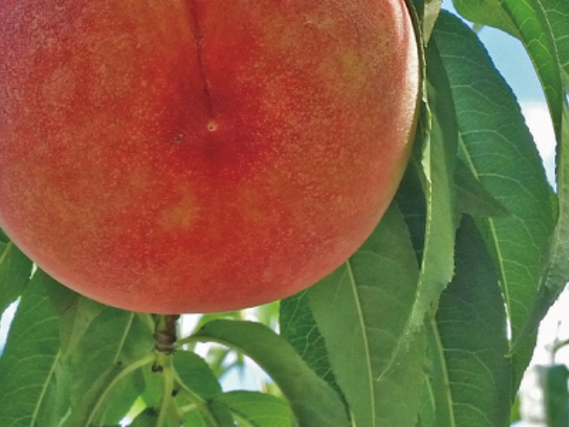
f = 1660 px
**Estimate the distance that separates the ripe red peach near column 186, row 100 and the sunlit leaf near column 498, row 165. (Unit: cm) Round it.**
10

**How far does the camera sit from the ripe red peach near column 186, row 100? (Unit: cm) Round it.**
27

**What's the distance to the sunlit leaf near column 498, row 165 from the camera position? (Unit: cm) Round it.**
34

